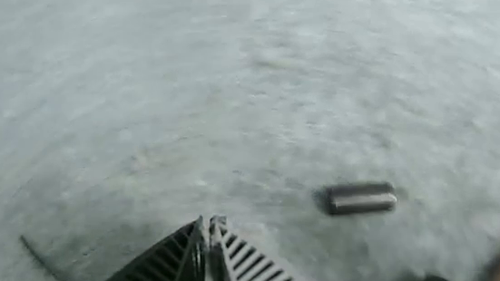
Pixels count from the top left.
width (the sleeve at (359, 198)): 1.7 centimeters
